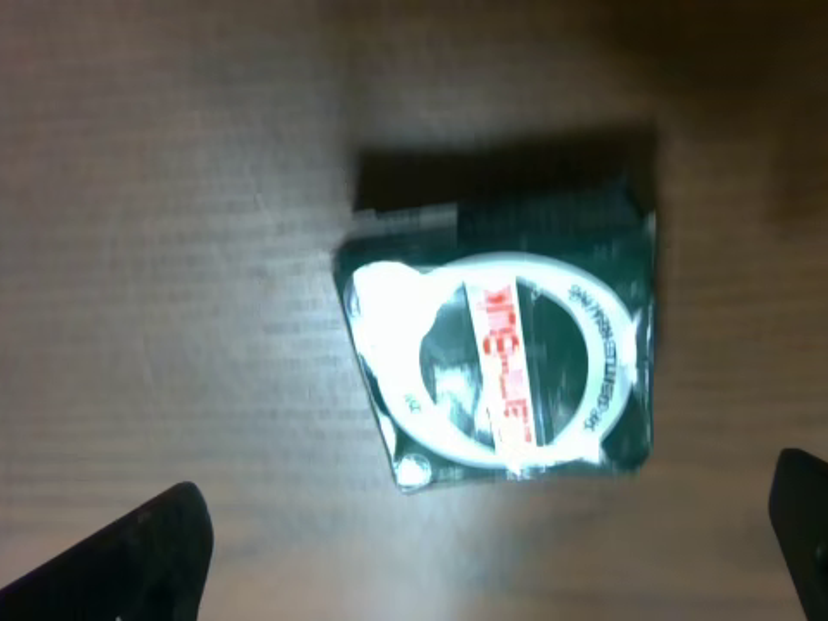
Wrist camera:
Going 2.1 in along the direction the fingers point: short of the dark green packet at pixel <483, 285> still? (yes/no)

no

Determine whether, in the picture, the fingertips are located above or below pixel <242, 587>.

above

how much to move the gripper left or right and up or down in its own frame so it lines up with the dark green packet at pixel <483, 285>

right: 0.1 in, up: 1.2 in

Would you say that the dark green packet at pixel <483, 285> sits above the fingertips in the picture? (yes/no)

yes

